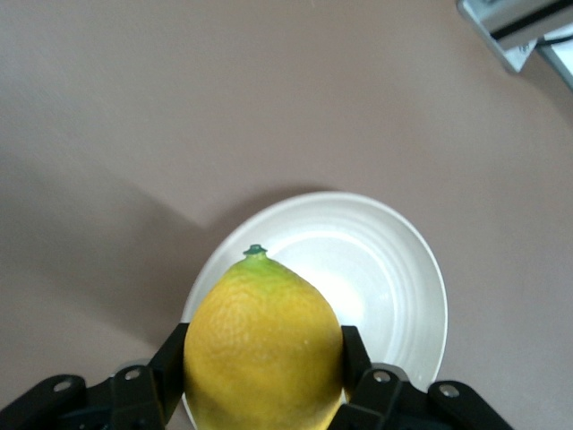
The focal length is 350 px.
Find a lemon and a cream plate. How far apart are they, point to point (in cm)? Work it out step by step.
Lemon: at (265, 349), depth ≈ 11.7 cm
Cream plate: at (385, 287), depth ≈ 26.7 cm
Gap in the image plane ≈ 8.3 cm
Depth gap = 26.7 - 11.7 = 15.0 cm
Distance = √(gap in the image plane² + depth gap²) = √(8.3² + 15.0²) = 17.1 cm
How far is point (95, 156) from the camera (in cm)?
20.3
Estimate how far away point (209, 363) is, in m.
0.119
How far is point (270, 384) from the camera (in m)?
0.114
